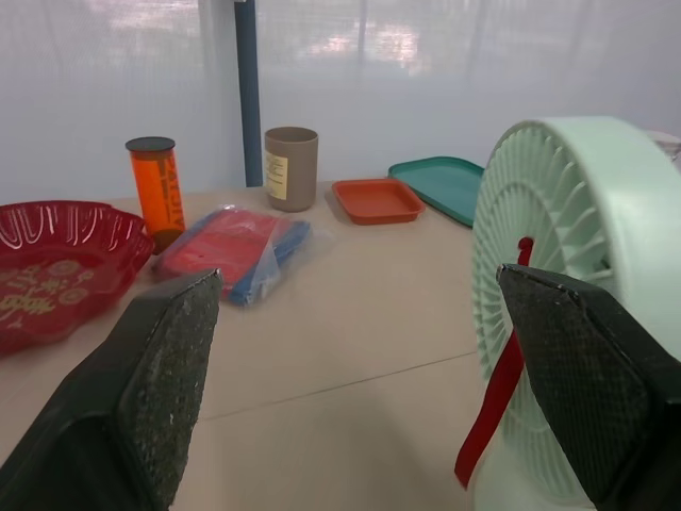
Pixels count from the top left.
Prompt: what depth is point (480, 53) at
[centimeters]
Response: 80 cm

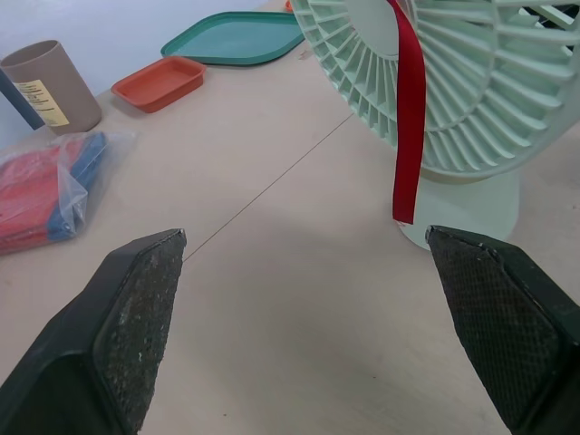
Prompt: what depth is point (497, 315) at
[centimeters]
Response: 7 cm

